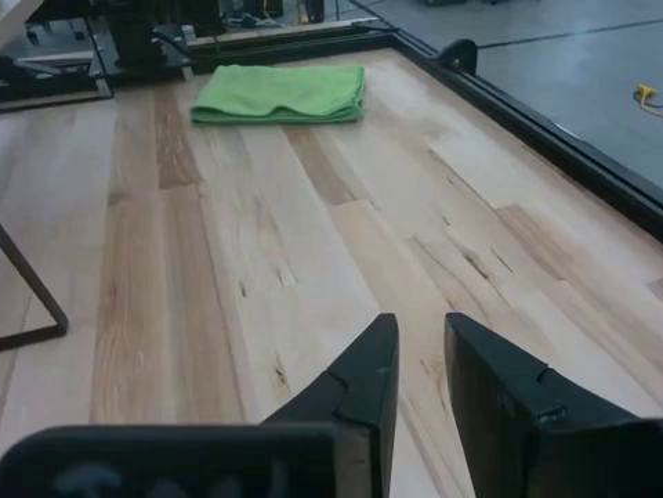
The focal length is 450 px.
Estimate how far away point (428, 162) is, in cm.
44.0
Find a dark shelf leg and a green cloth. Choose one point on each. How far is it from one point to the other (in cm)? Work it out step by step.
Dark shelf leg: at (11, 340), depth: about 27.7 cm
Green cloth: at (252, 94), depth: about 53.6 cm
Gap in the image plane: about 25.5 cm
Depth gap = 53.6 - 27.7 = 25.9 cm
Straight-line distance = sqrt(gap in the image plane^2 + depth gap^2) = sqrt(25.5^2 + 25.9^2) = 36.3 cm
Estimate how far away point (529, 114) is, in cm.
48.3
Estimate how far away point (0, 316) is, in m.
0.295
